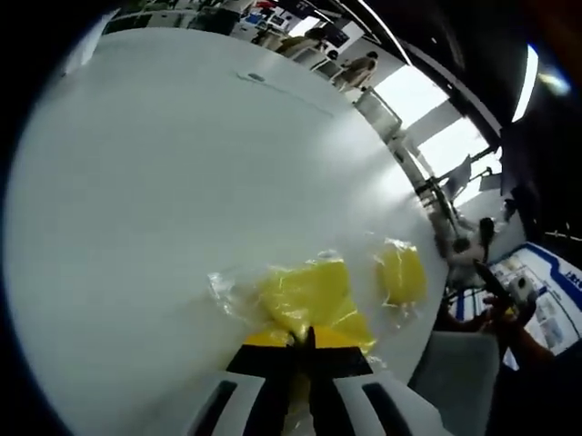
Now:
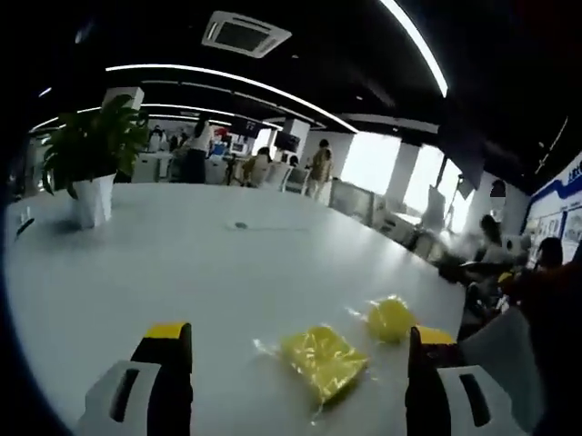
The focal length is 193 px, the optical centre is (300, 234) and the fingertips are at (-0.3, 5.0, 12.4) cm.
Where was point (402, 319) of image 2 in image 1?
[417, 281]
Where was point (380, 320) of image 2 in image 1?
[398, 275]
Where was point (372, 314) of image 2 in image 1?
[390, 261]
